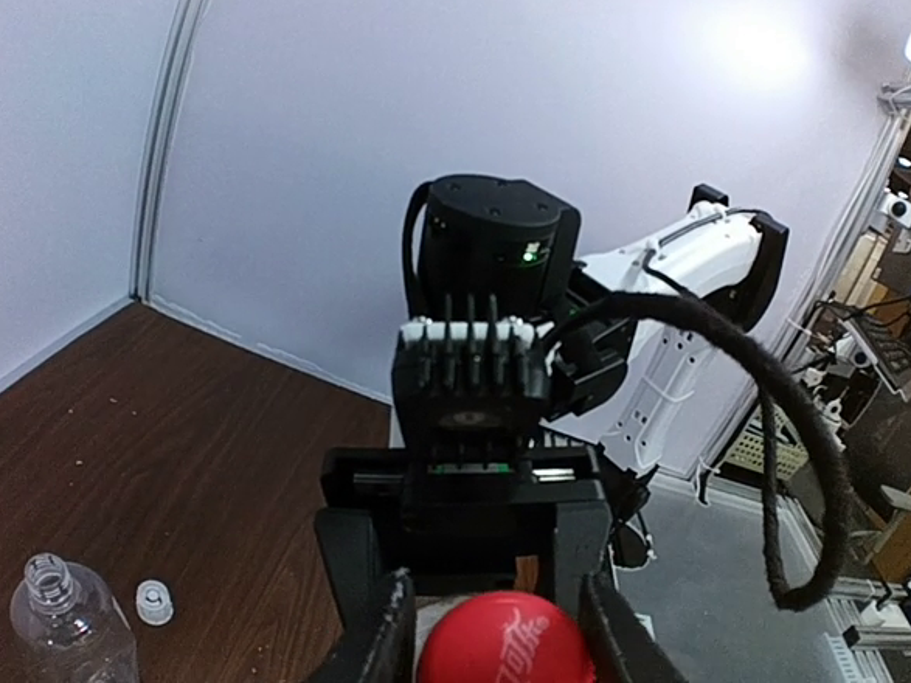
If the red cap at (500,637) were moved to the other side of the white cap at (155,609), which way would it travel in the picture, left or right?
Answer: left
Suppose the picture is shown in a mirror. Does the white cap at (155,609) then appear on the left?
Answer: no
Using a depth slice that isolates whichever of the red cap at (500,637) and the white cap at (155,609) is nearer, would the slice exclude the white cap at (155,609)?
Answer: yes
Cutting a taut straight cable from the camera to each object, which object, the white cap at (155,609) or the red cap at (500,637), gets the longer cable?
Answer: the white cap
